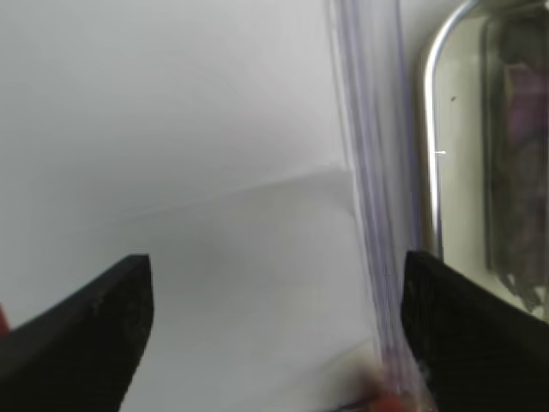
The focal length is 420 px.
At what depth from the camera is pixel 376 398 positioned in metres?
0.220

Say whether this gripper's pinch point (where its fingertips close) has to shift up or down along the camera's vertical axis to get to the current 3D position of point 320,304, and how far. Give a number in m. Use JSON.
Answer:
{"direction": "down", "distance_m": 0.028}

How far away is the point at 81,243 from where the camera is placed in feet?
0.563

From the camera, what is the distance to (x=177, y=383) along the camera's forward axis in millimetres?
199

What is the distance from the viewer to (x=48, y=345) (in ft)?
0.238

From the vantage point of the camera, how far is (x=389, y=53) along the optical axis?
16.7 cm

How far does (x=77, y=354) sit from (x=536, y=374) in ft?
0.258

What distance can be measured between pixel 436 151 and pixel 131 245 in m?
0.135

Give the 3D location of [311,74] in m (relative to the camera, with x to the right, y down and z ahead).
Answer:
(0.014, -0.044, 0.165)

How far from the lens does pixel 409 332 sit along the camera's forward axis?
11.7cm

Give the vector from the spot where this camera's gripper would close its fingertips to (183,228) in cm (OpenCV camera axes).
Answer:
(-4.0, -1.0, 5.5)

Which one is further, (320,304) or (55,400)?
(320,304)

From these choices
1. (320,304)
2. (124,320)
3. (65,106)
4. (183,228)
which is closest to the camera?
(124,320)

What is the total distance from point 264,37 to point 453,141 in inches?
3.59

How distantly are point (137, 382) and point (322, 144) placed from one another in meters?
0.138

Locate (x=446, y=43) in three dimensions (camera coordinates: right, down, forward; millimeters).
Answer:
(68, -56, 168)

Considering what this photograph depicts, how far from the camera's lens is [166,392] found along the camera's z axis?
0.656ft

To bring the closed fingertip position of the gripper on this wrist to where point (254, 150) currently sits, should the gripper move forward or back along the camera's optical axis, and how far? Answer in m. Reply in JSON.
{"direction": "forward", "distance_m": 0.049}

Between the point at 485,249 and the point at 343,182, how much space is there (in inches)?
3.07

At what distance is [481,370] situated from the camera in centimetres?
8.1

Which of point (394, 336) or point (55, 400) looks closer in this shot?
point (55, 400)

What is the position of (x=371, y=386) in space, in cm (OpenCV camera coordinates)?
(4.9, 10.3, 21.8)

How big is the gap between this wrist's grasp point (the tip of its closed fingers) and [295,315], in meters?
0.084

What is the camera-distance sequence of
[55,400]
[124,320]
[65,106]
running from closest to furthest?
1. [55,400]
2. [124,320]
3. [65,106]

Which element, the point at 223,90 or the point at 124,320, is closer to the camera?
the point at 124,320

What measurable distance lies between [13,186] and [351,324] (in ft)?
0.518

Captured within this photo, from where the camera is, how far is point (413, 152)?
181 mm
